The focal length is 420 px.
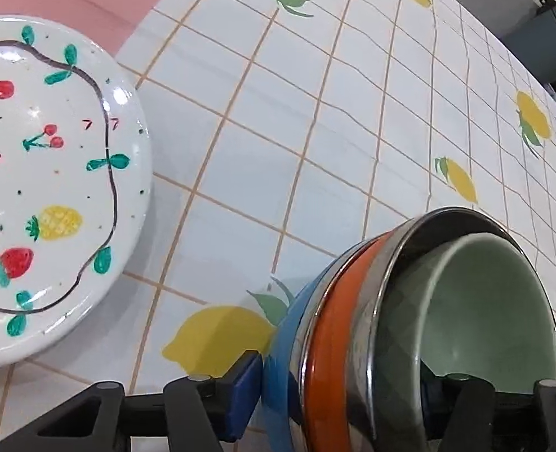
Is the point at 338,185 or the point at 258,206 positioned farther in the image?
the point at 338,185

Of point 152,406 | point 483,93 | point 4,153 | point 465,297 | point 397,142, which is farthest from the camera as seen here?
point 483,93

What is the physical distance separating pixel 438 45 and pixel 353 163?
21.2 cm

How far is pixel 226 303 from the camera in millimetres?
186

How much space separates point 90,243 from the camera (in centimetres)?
14.2

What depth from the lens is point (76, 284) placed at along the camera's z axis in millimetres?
134

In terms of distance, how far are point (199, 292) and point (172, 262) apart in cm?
1.8

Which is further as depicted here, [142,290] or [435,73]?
[435,73]

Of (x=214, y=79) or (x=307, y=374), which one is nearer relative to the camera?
(x=307, y=374)

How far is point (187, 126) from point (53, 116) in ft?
0.23

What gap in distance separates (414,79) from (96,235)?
11.13 inches

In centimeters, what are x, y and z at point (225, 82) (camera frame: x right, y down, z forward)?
(-3.1, -8.0, 22.5)

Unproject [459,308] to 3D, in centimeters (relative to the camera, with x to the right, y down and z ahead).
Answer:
(7.8, 3.5, 16.7)

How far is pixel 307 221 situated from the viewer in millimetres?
222

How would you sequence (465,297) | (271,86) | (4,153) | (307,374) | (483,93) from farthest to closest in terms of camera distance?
(483,93) → (271,86) → (465,297) → (4,153) → (307,374)

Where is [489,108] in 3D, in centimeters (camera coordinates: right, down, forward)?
(21.2, -12.5, 38.1)

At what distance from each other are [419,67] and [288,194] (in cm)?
20.4

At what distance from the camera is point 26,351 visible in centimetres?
11.7

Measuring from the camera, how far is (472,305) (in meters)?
0.16

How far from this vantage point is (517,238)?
1.066 ft

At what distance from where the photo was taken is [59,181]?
5.74 inches

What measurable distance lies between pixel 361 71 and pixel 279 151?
0.368 ft

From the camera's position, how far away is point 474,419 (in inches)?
2.85
